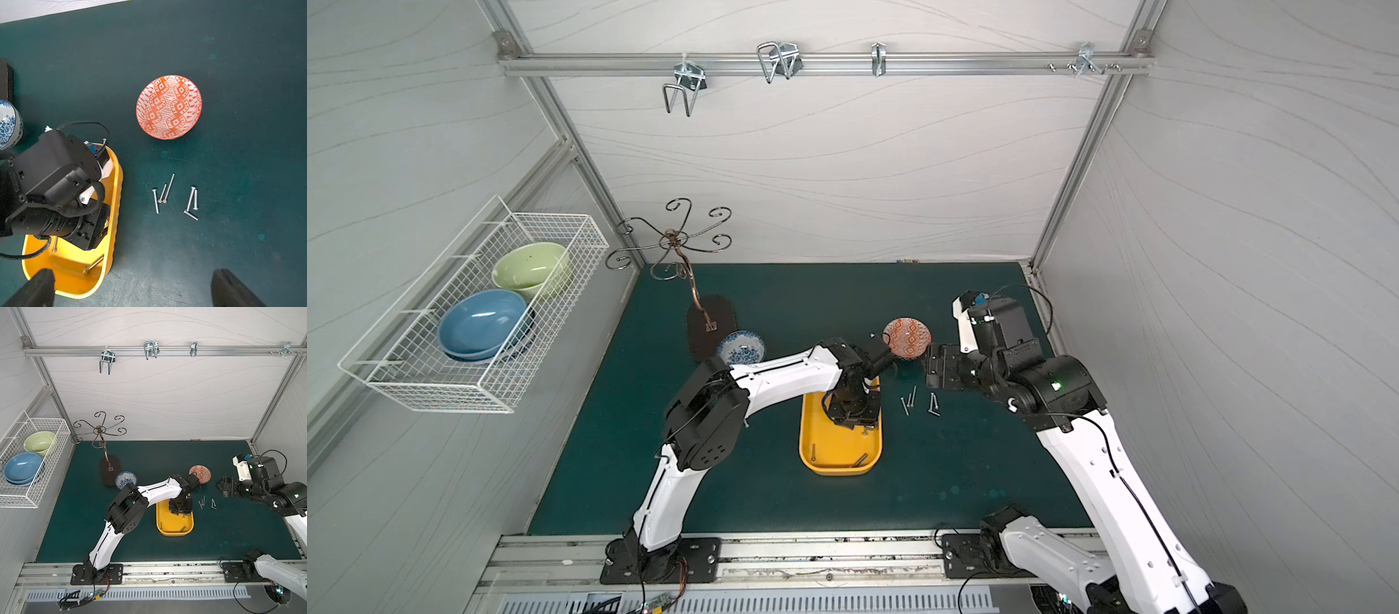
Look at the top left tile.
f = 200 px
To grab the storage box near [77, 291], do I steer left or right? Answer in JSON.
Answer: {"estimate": "left"}
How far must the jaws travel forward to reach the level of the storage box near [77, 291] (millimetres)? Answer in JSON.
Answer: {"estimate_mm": 152}
